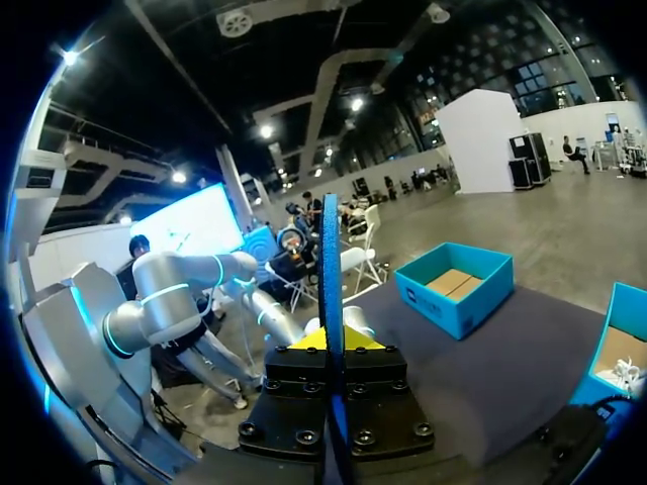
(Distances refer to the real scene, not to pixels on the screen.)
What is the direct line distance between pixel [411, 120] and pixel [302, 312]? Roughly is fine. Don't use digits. Six hundred eighty-one centimetres.
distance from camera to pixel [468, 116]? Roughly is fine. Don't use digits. Four hundred ten centimetres.
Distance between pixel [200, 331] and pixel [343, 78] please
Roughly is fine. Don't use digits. Six hundred thirty-nine centimetres.
